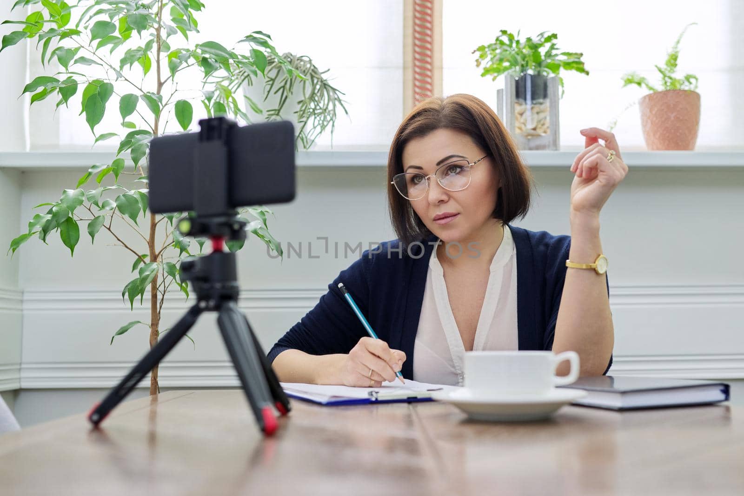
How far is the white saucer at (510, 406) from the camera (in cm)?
59.7
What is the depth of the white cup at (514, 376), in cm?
60.6
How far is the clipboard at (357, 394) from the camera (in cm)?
82.8
